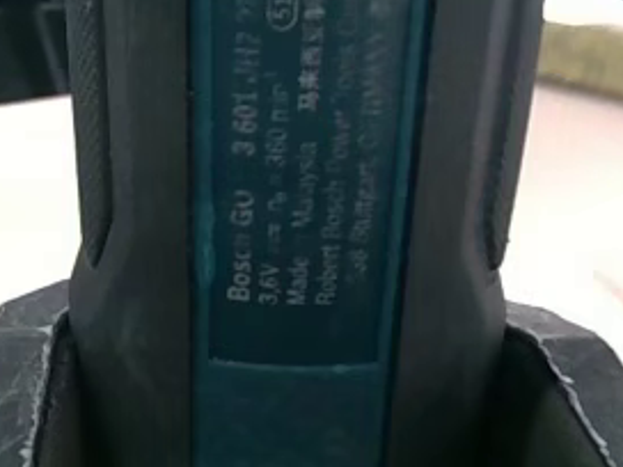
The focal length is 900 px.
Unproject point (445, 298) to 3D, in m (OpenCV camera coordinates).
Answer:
(0.010, 0.005, 0.068)

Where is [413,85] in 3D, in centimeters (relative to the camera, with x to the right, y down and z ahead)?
(0.7, -1.0, 6.0)

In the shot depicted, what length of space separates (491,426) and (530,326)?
0.033 ft

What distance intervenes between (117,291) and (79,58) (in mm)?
18

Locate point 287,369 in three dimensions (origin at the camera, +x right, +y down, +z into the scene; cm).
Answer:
(-0.2, 1.0, 6.7)

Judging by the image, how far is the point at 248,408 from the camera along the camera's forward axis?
68mm

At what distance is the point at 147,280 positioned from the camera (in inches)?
2.56

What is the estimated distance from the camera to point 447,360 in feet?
0.232

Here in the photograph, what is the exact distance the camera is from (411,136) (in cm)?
6.1

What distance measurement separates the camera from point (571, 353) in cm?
7.4

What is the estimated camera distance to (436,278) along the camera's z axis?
67mm

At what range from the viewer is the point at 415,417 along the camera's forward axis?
0.071 metres

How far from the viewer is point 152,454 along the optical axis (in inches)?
2.81

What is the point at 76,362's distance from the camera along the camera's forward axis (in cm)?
7.3

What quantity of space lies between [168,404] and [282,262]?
1.5 cm

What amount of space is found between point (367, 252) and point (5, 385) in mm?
28

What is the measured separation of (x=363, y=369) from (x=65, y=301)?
0.087 feet
